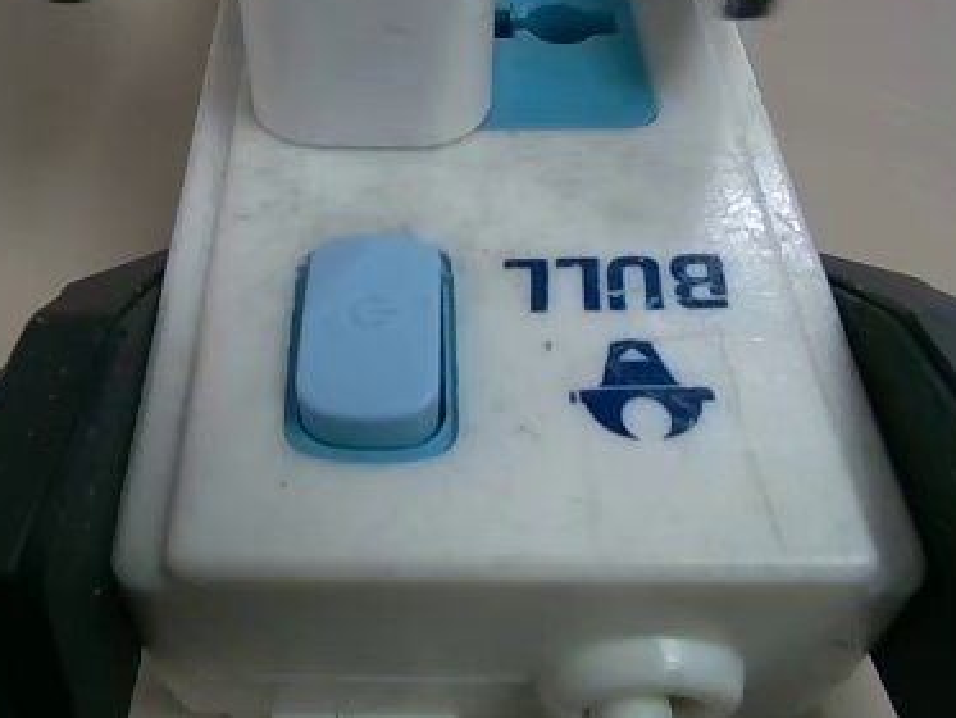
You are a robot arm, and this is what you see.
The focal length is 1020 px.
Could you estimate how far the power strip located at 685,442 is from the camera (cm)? Roughly 7.6 cm.
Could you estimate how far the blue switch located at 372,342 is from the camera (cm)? Roughly 7.9 cm.
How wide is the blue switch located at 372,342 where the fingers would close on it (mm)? Roughly 12 mm.
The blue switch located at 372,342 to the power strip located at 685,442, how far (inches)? Roughly 1.0 in.
